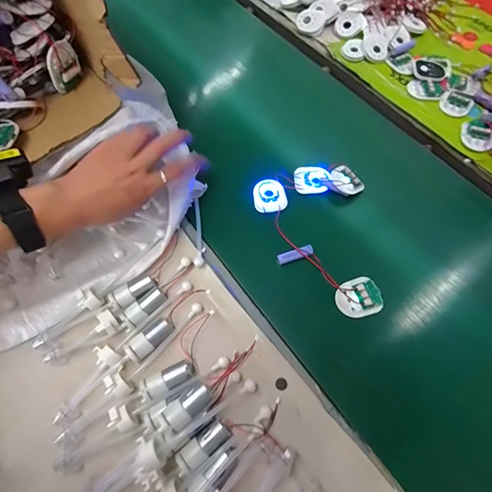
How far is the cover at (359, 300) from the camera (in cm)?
43.8
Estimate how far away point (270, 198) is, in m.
0.501
